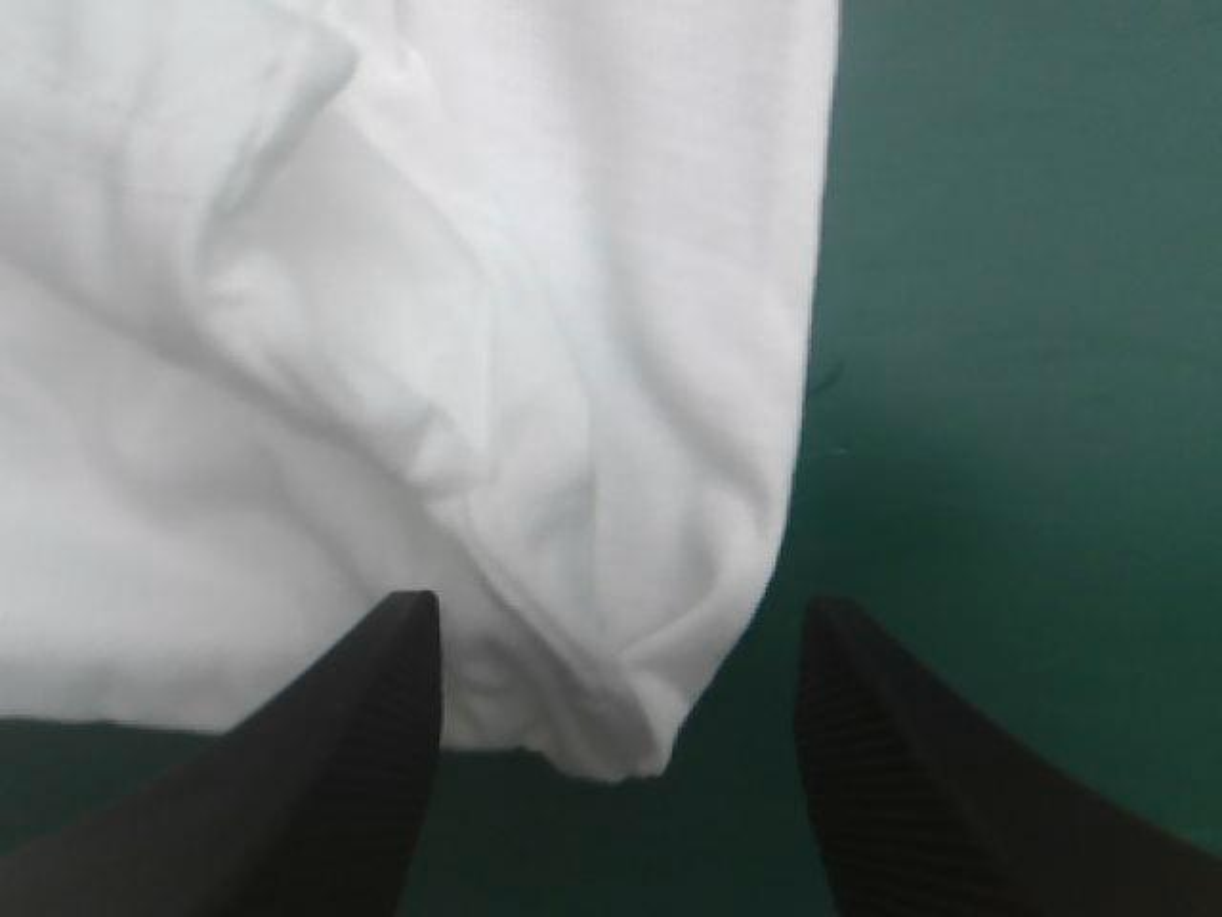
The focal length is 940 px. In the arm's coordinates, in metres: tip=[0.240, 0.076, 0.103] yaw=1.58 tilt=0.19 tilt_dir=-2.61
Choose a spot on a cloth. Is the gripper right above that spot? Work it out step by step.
Cloth: at (396, 295)
Going straight down, the gripper lands at: (628, 608)
Offset right in the image ≈ -0.035 m
Offset up in the image ≈ 0.044 m
Image right, in the arm's axes = (cos(yaw), sin(yaw)) = (cos(1.58), sin(1.58)) = (-0.009, 1.000)
Image up, in the arm's axes = (-sin(yaw), cos(yaw)) = (-1.000, -0.009)
Move = offset right × image right + offset up × image up = -0.035 × (-0.009, 1.000) + 0.044 × (-1.000, -0.009) = (-0.044, -0.035) m
New position = tip + move = (0.240, 0.076) + (-0.044, -0.035) = (0.196, 0.041) m
Length of the move = √((-0.044)² + (-0.035)²) = 0.056 m
Lined up (within 0.02 m)? 0.056 ≥ 0.02, so no
